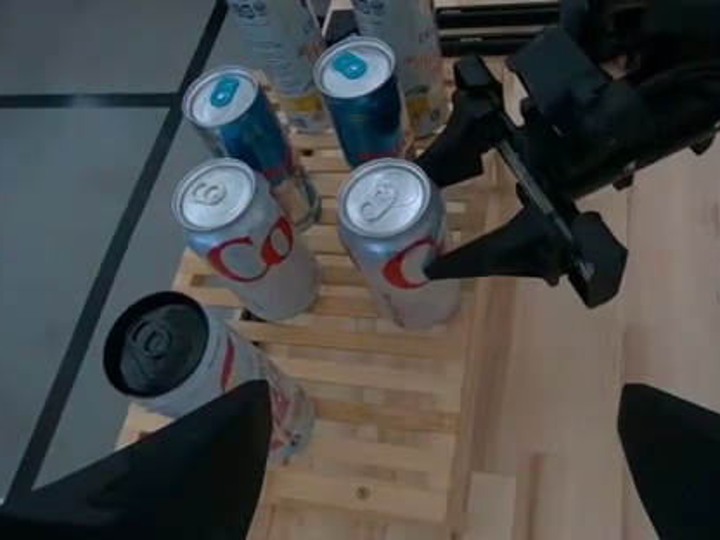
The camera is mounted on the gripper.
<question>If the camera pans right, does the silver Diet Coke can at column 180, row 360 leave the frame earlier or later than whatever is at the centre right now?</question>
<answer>earlier</answer>
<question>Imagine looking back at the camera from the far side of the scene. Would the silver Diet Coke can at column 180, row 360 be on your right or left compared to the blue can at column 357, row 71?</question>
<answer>right</answer>
